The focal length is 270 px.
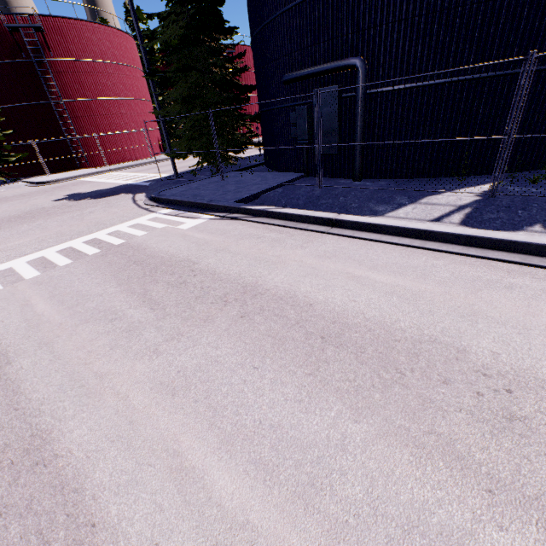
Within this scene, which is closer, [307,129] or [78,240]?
[78,240]

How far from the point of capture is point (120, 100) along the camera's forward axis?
28953mm

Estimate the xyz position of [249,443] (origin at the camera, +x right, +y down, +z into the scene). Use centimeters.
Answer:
(-22, 159, 255)

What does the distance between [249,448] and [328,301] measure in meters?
2.42

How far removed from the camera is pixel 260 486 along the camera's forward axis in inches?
88.1

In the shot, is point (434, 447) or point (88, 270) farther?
point (88, 270)

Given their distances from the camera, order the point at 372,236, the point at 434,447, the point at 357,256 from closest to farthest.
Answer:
the point at 434,447 < the point at 357,256 < the point at 372,236

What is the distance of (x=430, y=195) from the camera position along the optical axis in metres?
8.17

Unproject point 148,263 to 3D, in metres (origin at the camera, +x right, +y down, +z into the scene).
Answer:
(-2.91, -0.23, 6.36)

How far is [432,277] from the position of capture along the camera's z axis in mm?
4605

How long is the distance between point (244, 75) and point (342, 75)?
38770mm

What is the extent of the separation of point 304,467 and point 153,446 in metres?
1.44

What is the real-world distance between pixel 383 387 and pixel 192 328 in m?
2.71

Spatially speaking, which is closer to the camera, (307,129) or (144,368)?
(144,368)

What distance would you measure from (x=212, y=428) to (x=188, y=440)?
23 cm

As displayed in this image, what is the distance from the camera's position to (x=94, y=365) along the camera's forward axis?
365 centimetres

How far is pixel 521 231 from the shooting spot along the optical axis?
6191 millimetres

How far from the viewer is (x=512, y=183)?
834 centimetres

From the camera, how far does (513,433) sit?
2.38 meters

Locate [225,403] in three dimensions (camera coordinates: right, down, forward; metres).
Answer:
(-0.51, 1.41, 2.94)

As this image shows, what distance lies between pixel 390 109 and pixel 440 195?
12.4 feet

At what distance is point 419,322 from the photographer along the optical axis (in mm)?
3715

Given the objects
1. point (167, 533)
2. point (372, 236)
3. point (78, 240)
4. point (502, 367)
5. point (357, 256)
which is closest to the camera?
point (167, 533)
